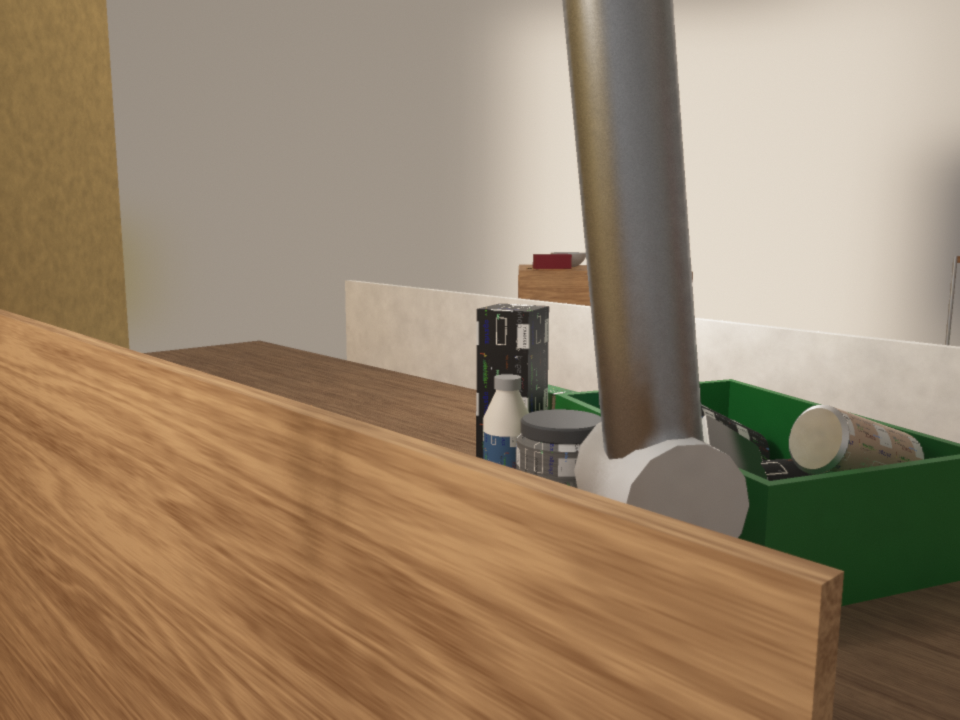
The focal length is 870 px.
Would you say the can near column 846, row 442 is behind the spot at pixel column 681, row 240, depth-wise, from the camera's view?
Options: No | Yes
Yes
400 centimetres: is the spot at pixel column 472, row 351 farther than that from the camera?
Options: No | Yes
No
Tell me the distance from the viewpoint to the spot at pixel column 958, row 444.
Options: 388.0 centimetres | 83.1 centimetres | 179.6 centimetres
83.1 centimetres
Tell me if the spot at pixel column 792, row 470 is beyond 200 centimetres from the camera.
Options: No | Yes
No
